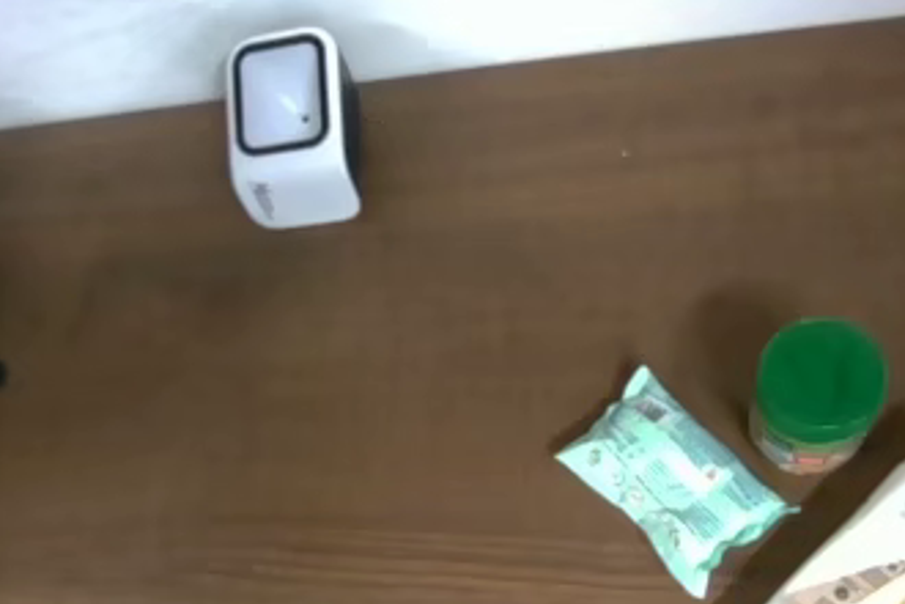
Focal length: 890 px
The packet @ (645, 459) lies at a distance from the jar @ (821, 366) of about 0.111 m.
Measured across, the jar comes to 0.065 m.
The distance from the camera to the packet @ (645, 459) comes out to 0.526 m.
